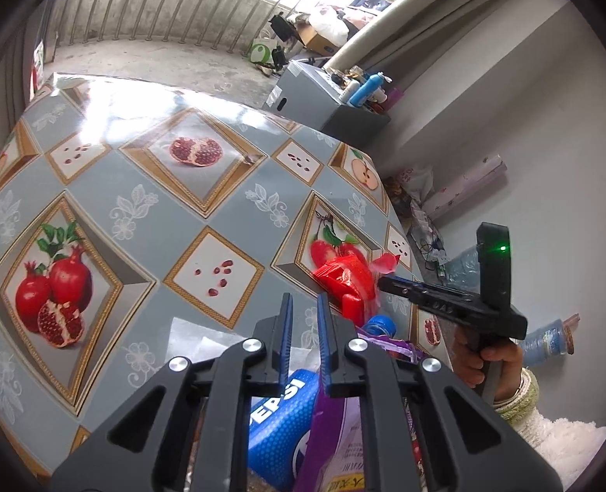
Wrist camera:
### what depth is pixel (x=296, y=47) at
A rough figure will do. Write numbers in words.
one hundred eighteen centimetres

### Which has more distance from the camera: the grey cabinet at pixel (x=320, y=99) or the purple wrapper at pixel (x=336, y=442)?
the grey cabinet

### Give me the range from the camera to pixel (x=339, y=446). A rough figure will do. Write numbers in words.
ten centimetres

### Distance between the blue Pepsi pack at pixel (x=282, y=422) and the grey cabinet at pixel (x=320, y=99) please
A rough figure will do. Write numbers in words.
one hundred one centimetres

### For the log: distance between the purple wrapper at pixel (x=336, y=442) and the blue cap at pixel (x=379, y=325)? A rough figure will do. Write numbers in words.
twelve centimetres

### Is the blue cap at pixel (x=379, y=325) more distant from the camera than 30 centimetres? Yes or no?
no

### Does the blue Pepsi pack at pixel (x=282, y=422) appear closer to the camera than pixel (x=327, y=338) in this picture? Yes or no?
no

